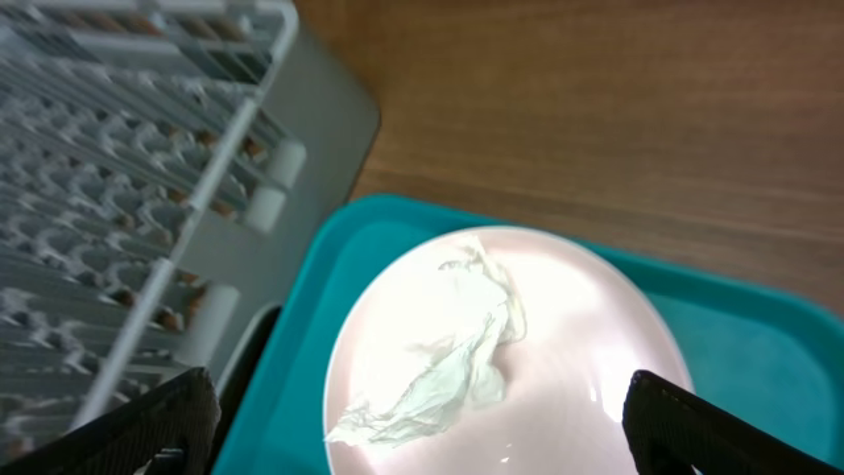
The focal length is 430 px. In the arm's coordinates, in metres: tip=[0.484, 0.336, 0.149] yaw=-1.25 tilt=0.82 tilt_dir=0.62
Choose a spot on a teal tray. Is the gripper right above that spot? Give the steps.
Teal tray: at (760, 342)
Where the gripper would land: (502, 392)
Gap right in the picture ≈ 0.124 m
Gap up in the picture ≈ 0.024 m
Picture right, in the arm's axes = (cos(yaw), sin(yaw)) = (cos(-1.25), sin(-1.25)) = (0.315, -0.949)
Picture up, in the arm's axes = (-sin(yaw), cos(yaw)) = (0.949, 0.315)
Move = gap right * picture right + gap up * picture up = 0.124 * (0.315, -0.949) + 0.024 * (0.949, 0.315) = (0.062, -0.110) m
Target = tip + move = (0.484, 0.336) + (0.062, -0.110) = (0.546, 0.226) m
Length of the move = sqrt(0.062^2 + (-0.110)^2) = 0.126 m
Lined up (within 0.02 m)? 0.126 >= 0.02, so no
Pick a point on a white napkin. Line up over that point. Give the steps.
White napkin: at (458, 381)
Where the gripper would land: (502, 392)
Gap right in the picture ≈ -0.023 m
Gap up in the picture ≈ 0.006 m
Picture right, in the arm's axes = (cos(yaw), sin(yaw)) = (cos(-1.25), sin(-1.25)) = (0.315, -0.949)
Picture up, in the arm's axes = (-sin(yaw), cos(yaw)) = (0.949, 0.315)
Move = gap right * picture right + gap up * picture up = -0.023 * (0.315, -0.949) + 0.006 * (0.949, 0.315) = (-0.002, 0.024) m
Target = tip + move = (0.484, 0.336) + (-0.002, 0.024) = (0.482, 0.360) m
Length of the move = sqrt((-0.002)^2 + 0.024^2) = 0.024 m
Lined up before the move (within 0.02 m)? 0.024 >= 0.02, so no
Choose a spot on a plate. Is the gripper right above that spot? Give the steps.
Plate: at (599, 337)
Where the gripper would land: (502, 392)
Gap right in the picture ≈ 0.052 m
Gap up in the picture ≈ 0.028 m
Picture right, in the arm's axes = (cos(yaw), sin(yaw)) = (cos(-1.25), sin(-1.25)) = (0.315, -0.949)
Picture up, in the arm's axes = (-sin(yaw), cos(yaw)) = (0.949, 0.315)
Move = gap right * picture right + gap up * picture up = 0.052 * (0.315, -0.949) + 0.028 * (0.949, 0.315) = (0.043, -0.041) m
Target = tip + move = (0.484, 0.336) + (0.043, -0.041) = (0.527, 0.295) m
Length of the move = sqrt(0.043^2 + (-0.041)^2) = 0.059 m
Lined up (within 0.02 m)? 0.059 >= 0.02, so no
